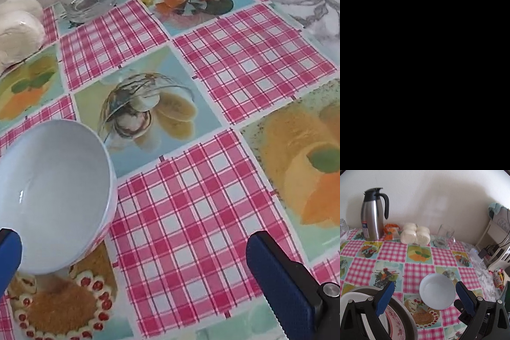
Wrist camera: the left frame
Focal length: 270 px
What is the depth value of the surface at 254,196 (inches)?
7.5
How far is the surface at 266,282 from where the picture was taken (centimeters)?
9.3
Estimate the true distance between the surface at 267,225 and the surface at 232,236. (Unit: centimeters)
2.6
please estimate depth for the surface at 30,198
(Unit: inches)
7.8
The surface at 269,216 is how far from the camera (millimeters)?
182
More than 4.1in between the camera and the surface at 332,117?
Yep.
